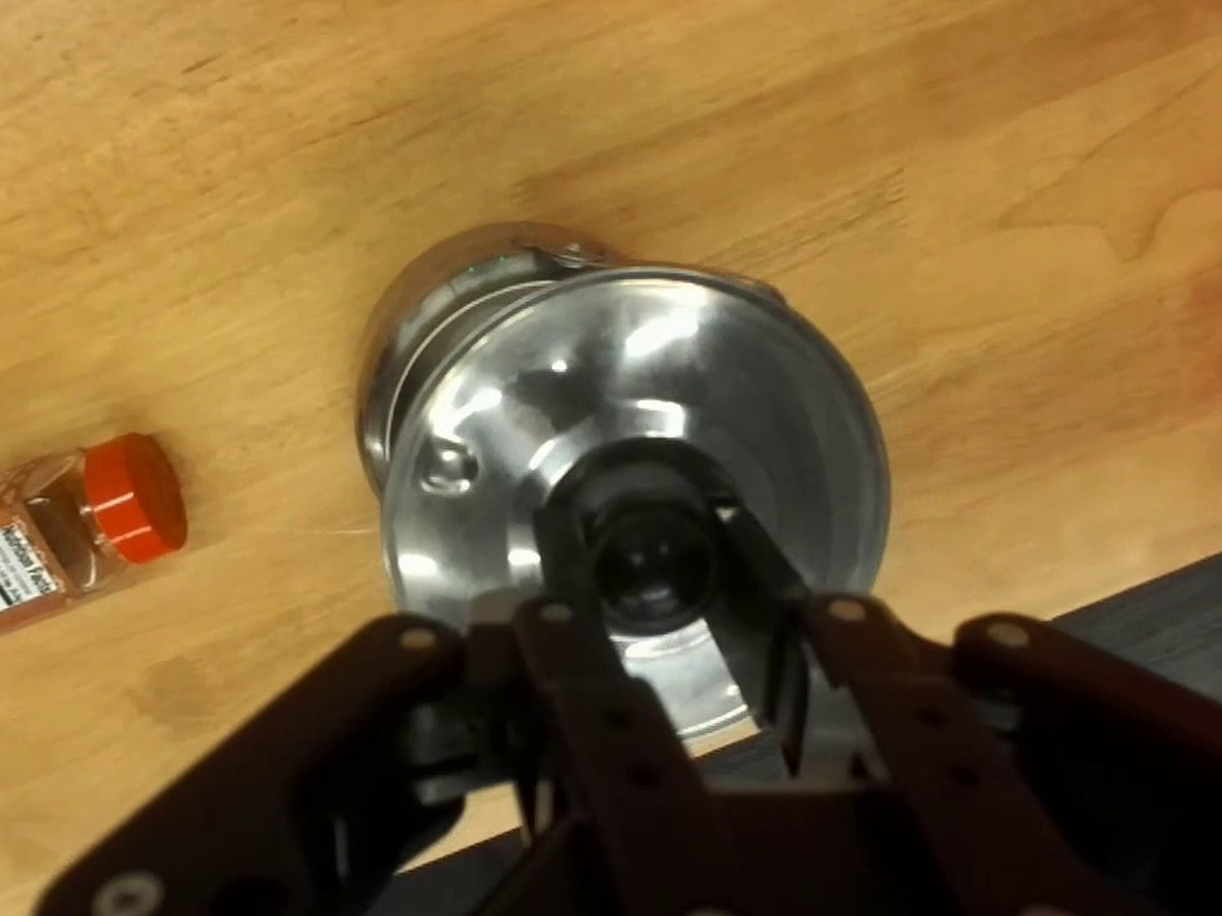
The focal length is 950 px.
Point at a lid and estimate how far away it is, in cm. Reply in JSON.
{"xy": [131, 486], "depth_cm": 30.8}
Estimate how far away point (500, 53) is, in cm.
30.8
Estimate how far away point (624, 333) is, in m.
0.17
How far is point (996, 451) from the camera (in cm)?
39.0
